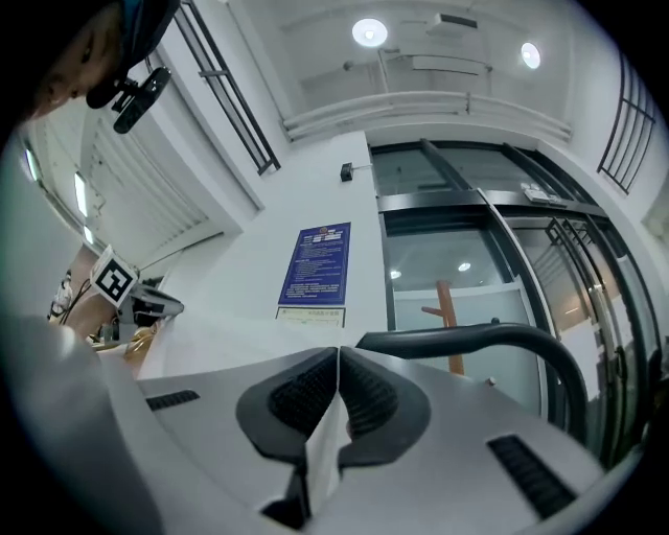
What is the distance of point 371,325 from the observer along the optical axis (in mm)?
510

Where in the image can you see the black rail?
(491, 340)

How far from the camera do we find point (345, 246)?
736 millimetres

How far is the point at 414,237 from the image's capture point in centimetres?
118.9

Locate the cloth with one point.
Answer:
(324, 448)

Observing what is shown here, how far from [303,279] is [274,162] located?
6.851 feet

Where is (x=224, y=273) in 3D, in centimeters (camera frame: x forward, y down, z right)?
(94.8, 2.4, -77.2)

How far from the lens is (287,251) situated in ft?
2.767

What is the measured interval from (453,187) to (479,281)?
1.283 m

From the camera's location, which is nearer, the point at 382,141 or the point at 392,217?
the point at 392,217

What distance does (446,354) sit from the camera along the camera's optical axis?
0.102m

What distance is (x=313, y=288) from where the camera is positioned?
65.4 centimetres

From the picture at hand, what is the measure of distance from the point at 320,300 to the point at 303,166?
1.741 metres

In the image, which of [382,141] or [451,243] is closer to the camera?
[451,243]

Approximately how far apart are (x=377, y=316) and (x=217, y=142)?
5.014 feet

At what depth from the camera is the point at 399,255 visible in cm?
112.9

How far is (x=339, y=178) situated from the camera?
118.9 cm

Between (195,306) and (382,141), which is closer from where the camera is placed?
(195,306)

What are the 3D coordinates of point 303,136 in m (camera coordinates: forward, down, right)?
(2.469, -2.558, -0.642)
